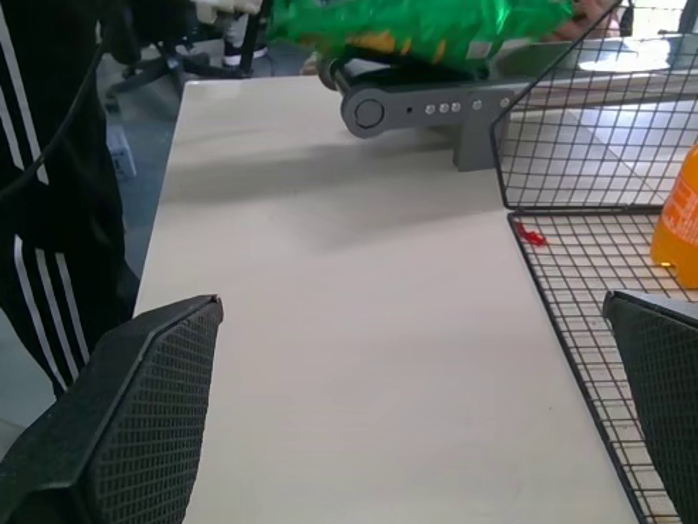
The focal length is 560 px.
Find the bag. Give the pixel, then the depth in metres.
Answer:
[409,20], 0.376 metres

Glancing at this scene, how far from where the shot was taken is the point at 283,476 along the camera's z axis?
247 millimetres

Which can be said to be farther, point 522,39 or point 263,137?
point 263,137

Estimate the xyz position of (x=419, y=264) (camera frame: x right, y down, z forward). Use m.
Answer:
(0.047, 0.002, 0.369)

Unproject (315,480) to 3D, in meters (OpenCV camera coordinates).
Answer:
(-0.015, 0.098, 0.246)

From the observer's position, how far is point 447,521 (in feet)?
0.757

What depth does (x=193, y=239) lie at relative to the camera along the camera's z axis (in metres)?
0.390

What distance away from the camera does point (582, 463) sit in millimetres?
253

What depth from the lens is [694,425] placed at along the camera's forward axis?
0.073 m

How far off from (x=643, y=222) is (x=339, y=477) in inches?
11.98

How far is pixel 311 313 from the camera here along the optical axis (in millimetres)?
332

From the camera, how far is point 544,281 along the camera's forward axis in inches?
13.99

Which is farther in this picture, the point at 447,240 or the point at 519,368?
the point at 447,240

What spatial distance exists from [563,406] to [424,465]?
0.081 meters

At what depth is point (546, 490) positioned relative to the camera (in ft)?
0.793

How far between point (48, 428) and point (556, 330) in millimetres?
299

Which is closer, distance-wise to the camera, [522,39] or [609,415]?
[609,415]

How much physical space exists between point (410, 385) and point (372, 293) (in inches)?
2.98
